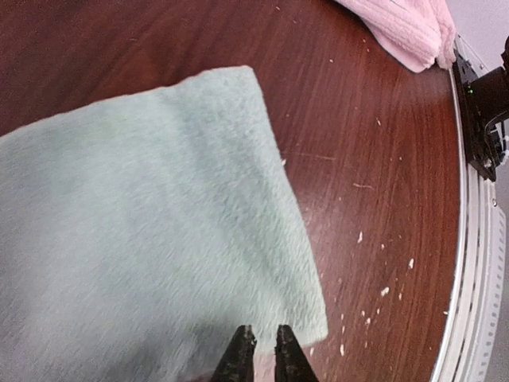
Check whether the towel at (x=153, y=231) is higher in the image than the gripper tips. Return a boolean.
True
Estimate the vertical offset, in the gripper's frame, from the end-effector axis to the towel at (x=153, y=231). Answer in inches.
Up: 1.3 inches
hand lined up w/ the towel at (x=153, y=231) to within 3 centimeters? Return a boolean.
False
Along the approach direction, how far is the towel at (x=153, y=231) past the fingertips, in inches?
1.0 inches
